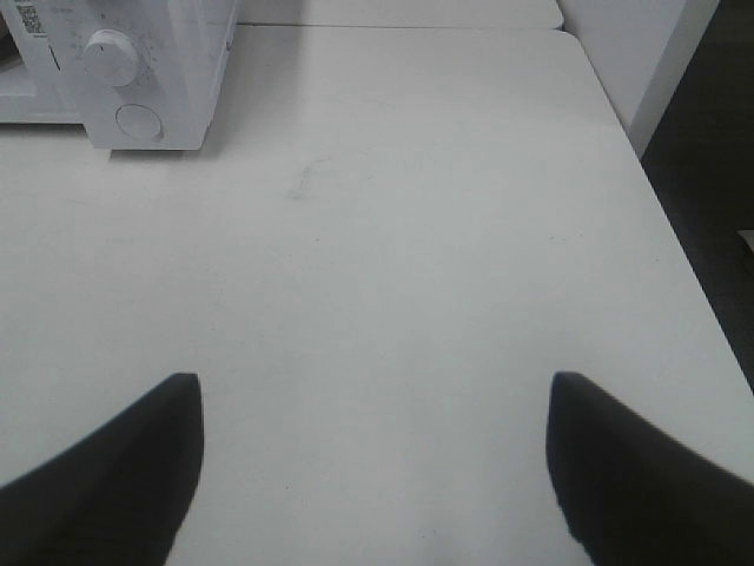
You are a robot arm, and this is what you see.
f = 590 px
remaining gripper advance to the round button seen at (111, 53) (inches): 13.9
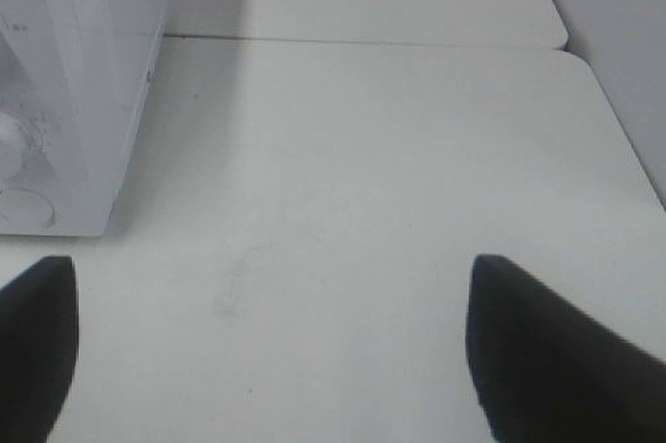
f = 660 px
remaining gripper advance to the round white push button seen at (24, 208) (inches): 10.9
